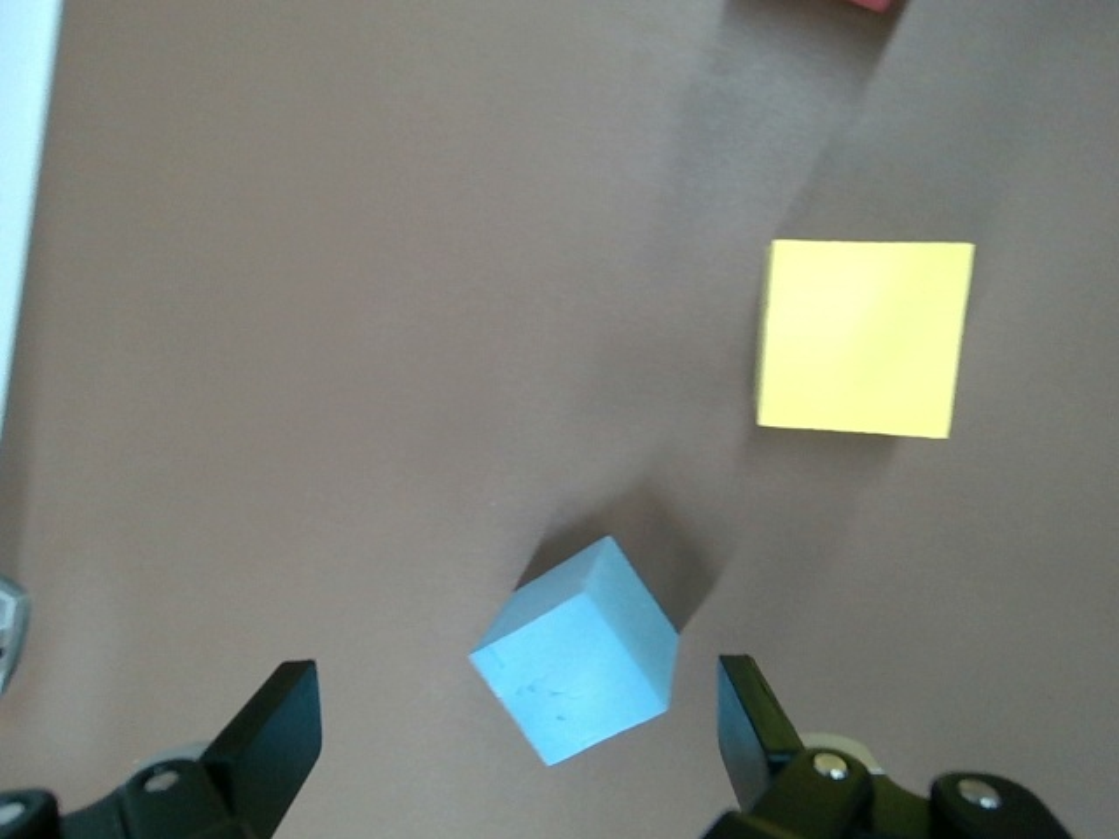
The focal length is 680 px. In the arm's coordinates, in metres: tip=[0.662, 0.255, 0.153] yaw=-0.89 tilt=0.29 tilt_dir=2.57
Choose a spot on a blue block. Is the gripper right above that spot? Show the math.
Blue block: pixel (577, 656)
Where the gripper would land: (628, 484)
Gap right in the picture: about -0.011 m
Gap up in the picture: about -0.058 m
Picture right, in the arm's axes = (cos(yaw), sin(yaw)) = (cos(-0.89), sin(-0.89)) = (0.629, -0.777)
Picture up, in the arm's axes = (-sin(yaw), cos(yaw)) = (0.777, 0.629)
Move = gap right * picture right + gap up * picture up = -0.011 * (0.629, -0.777) + (-0.058) * (0.777, 0.629) = (-0.052, -0.028) m
Goal = tip + move = (0.662, 0.255) + (-0.052, -0.028) = (0.610, 0.227) m
Distance to move = sqrt((-0.052)^2 + (-0.028)^2) = 0.059 m
Lined up (within 0.02 m)? 0.059 >= 0.02, so no
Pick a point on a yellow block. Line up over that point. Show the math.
Yellow block: pixel (864, 315)
Where the gripper would land: (628, 484)
Gap right in the picture: about 0.088 m
Gap up in the picture: about 0.080 m
Picture right, in the arm's axes = (cos(yaw), sin(yaw)) = (cos(-0.89), sin(-0.89)) = (0.629, -0.777)
Picture up, in the arm's axes = (-sin(yaw), cos(yaw)) = (0.777, 0.629)
Move = gap right * picture right + gap up * picture up = 0.088 * (0.629, -0.777) + 0.080 * (0.777, 0.629) = (0.118, -0.018) m
Goal = tip + move = (0.662, 0.255) + (0.118, -0.018) = (0.780, 0.237) m
Distance to move = sqrt(0.118^2 + (-0.018)^2) = 0.119 m
Lined up before moving (within 0.02 m)? 0.119 >= 0.02, so no
